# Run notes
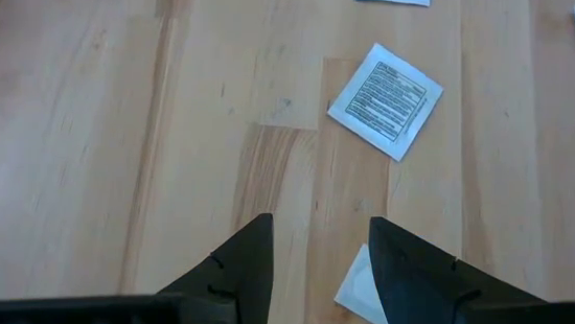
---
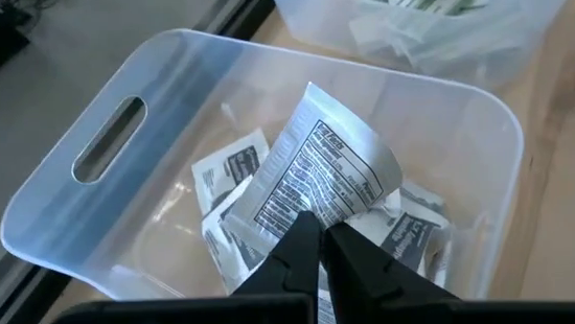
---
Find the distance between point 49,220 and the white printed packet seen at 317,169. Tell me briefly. Around 14.6 centimeters, point to point.
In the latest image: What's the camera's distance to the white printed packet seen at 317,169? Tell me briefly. About 10.7 centimeters.
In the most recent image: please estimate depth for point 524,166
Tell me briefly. Roughly 19.1 centimeters from the viewpoint.
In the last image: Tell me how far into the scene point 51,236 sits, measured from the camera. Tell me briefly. Estimated at 16.8 centimeters.
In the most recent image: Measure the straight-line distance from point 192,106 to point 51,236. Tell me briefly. Approximately 12.5 centimeters.
